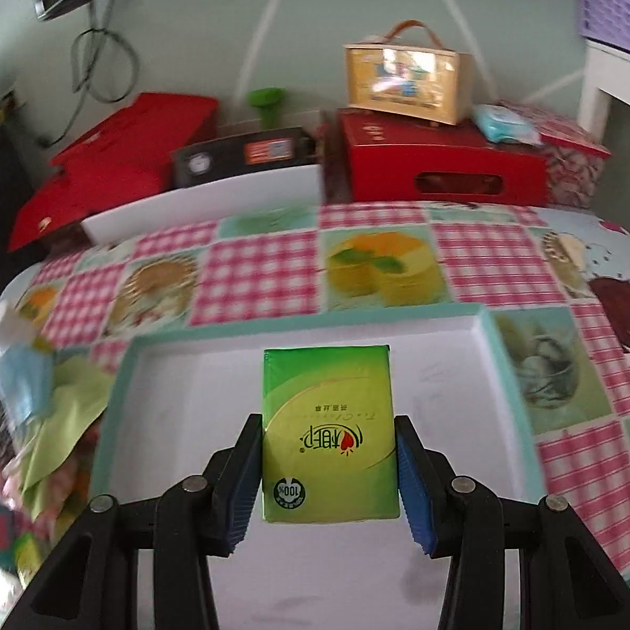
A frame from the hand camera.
* **the green tissue pack at (329, 438) measured width:** 4 cm
